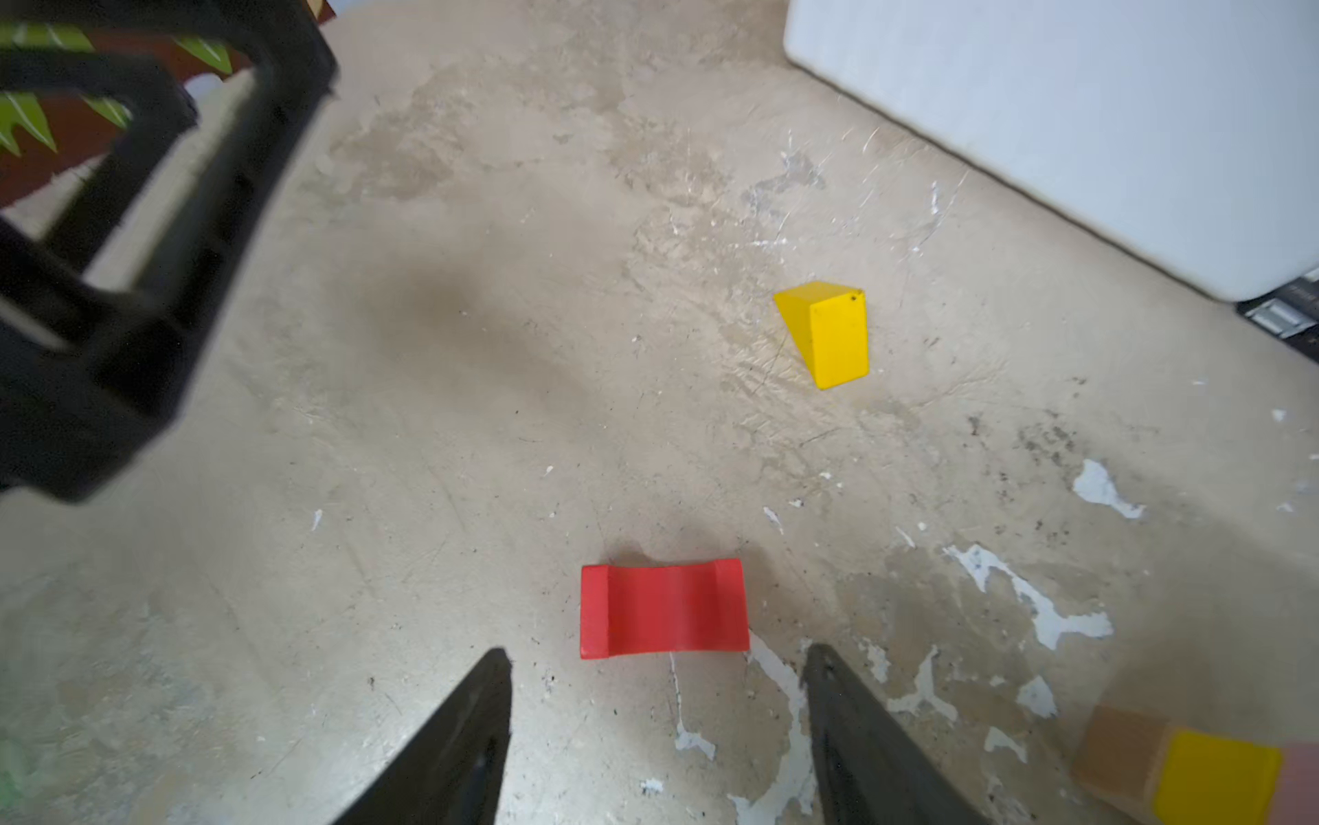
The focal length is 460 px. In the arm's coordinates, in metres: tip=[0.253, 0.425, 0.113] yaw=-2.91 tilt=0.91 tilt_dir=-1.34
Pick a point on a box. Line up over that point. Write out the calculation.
Box: pixel (1069, 108)
Spot straight below the gripper: (651, 660)
Offset right in the image ≈ 0.214 m
Offset up in the image ≈ 0.238 m
Image right, in the arm's axes = (cos(yaw), sin(yaw)) = (cos(-2.91), sin(-2.91)) = (-0.973, -0.230)
Image up, in the arm's axes = (-sin(yaw), cos(yaw)) = (0.230, -0.973)
Move = offset right × image right + offset up × image up = 0.214 × (-0.973, -0.230) + 0.238 × (0.230, -0.973) = (-0.153, -0.281) m
Target = tip + move = (0.253, 0.425) + (-0.153, -0.281) = (0.100, 0.144) m
Distance to move = √((-0.153)² + (-0.281)²) = 0.320 m
Already lined up (within 0.02 m)? 0.320 ≥ 0.02, so no
